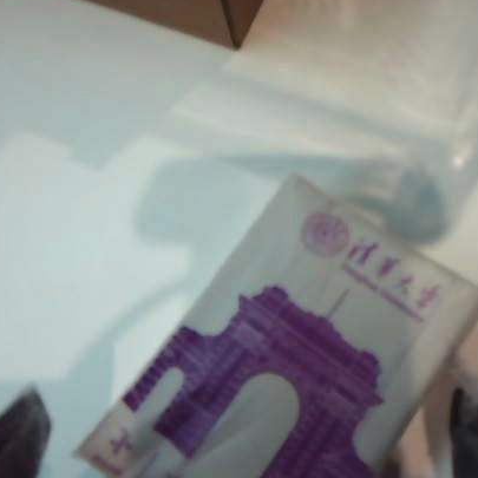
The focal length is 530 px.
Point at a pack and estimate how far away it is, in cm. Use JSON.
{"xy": [288, 373], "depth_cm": 10.2}
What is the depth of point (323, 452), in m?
0.10
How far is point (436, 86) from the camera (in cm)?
16.0
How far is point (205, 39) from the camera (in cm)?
16.5
